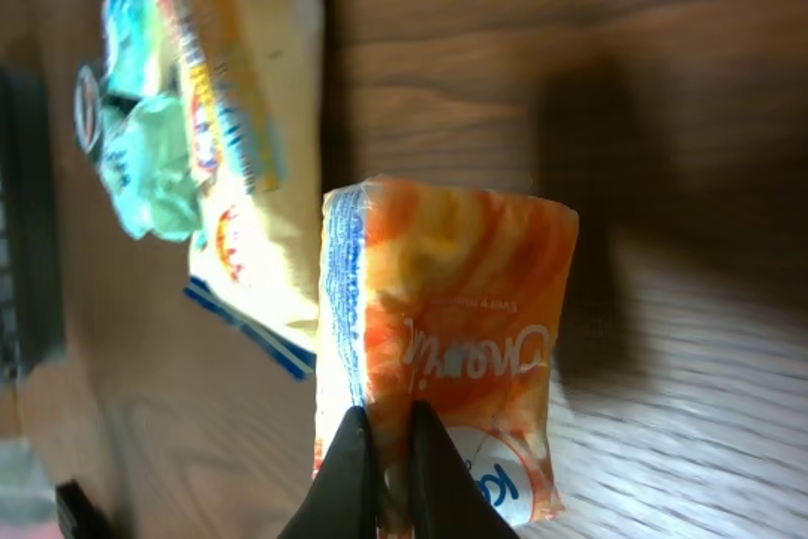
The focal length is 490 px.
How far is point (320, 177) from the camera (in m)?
0.183
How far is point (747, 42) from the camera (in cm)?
10.1
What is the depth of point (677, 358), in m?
0.117
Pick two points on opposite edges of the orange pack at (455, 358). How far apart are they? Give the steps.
Real size ~ 5.1 cm
Endpoints: (319, 350), (549, 364)
Size in the image = sqrt((549 - 319)**2 + (364 - 350)**2) = 230 px
